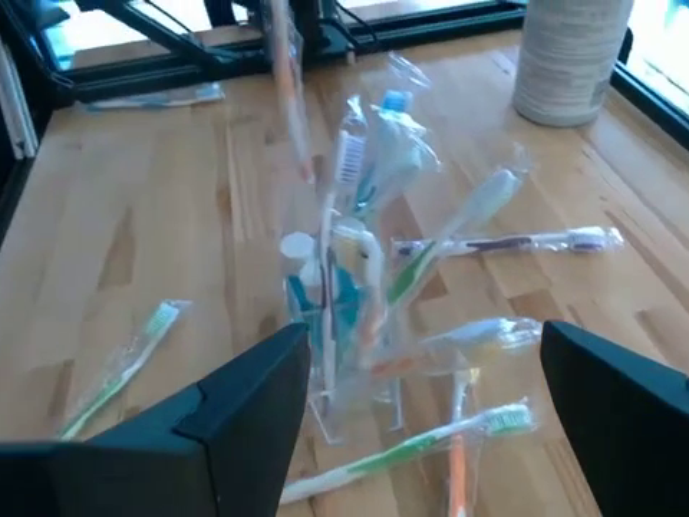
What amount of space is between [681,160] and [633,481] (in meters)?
0.525

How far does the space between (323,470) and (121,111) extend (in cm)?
54.7

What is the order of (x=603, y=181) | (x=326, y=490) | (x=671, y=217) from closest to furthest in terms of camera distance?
(x=326, y=490), (x=671, y=217), (x=603, y=181)

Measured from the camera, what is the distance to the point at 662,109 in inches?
19.64

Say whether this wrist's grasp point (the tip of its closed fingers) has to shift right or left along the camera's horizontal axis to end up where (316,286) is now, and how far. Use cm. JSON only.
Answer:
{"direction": "left", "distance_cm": 3.8}

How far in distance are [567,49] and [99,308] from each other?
51.4 centimetres

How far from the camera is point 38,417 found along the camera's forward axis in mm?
361

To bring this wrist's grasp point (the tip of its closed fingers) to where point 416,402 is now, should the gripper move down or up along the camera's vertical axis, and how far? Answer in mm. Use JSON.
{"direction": "down", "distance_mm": 85}

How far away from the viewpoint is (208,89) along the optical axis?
650mm

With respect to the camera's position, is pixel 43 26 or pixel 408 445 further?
pixel 43 26

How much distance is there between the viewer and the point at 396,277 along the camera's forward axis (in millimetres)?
278

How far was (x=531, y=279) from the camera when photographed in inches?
15.23

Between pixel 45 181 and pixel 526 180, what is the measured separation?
0.533 metres

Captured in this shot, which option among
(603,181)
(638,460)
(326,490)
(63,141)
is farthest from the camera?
(63,141)

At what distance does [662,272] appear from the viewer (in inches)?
14.72

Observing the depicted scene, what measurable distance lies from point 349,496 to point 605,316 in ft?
0.783

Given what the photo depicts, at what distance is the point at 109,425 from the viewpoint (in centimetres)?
35.1

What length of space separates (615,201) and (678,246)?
7.2cm

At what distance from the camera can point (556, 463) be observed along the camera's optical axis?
0.945 ft

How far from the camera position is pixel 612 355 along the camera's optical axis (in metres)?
0.079

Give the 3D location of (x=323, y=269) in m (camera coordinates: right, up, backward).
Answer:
(-0.012, -0.007, -0.288)

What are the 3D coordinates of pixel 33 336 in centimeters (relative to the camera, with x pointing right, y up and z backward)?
(-25.8, -6.6, -41.2)

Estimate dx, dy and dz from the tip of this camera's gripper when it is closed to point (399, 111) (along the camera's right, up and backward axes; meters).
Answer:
(0.012, 0.106, -0.165)

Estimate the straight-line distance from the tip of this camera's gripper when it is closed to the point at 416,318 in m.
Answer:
0.274

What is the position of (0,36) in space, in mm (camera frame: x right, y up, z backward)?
(-403, 261, -583)

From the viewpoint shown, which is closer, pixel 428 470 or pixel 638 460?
pixel 638 460

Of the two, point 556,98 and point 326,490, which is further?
point 556,98
